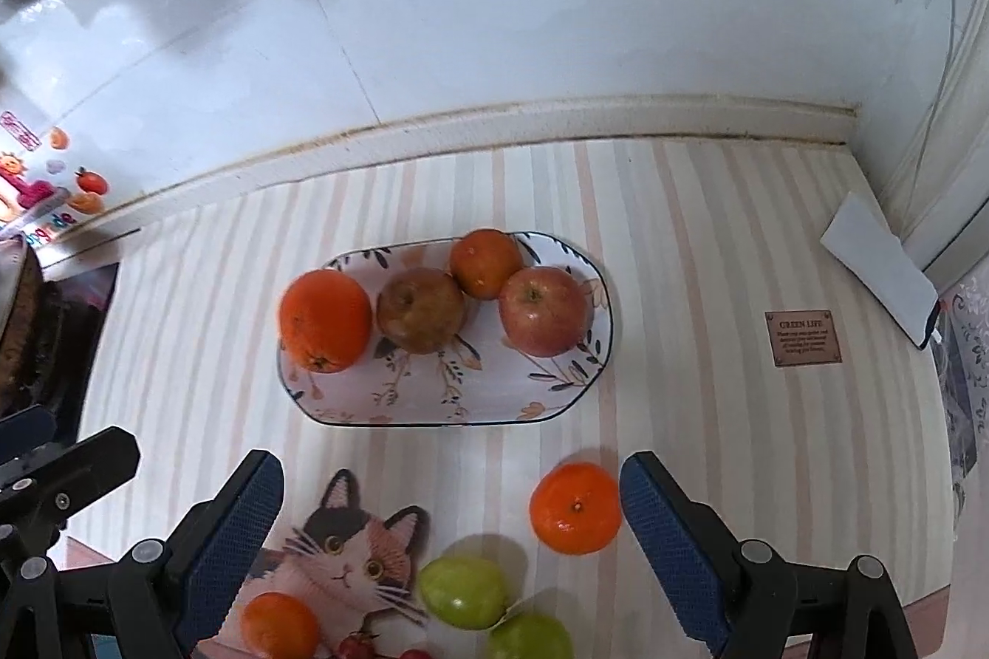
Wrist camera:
> The green apple at column 462, row 590 is how far from the camera in inches? A rough figure will do.
around 10 inches
> In the real world, how wide is the orange fruit at column 323, row 317 in inches? A rough figure will do.
around 3 inches
> Does the reddish apple at column 541, row 304 stretch wider than 5 inches? Yes or no?
no
